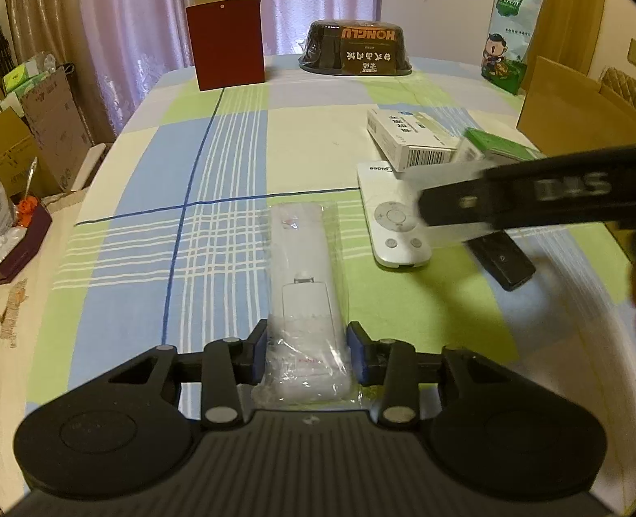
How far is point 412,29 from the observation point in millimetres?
859

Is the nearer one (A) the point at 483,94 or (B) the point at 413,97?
(B) the point at 413,97

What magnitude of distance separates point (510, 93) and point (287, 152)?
1.739ft

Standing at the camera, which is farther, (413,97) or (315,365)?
(413,97)

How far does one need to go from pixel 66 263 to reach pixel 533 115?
58.2 centimetres

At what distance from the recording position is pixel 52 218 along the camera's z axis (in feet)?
2.011

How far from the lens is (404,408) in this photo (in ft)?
0.207

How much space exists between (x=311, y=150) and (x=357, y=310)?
0.588 ft

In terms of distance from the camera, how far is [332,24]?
0.391m

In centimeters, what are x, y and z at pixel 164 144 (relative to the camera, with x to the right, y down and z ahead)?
(-17.7, -13.1, 30.3)

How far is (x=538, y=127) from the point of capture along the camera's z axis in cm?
31.6

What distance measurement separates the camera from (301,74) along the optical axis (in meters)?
0.439

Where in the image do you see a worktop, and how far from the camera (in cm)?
(318, 128), 31.8 cm

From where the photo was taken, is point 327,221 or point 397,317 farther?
point 327,221

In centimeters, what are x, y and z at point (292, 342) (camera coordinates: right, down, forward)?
(-1.2, 4.1, 14.3)

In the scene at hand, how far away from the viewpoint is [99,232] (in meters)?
0.220

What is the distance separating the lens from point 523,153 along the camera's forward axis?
193 millimetres

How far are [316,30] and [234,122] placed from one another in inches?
9.74
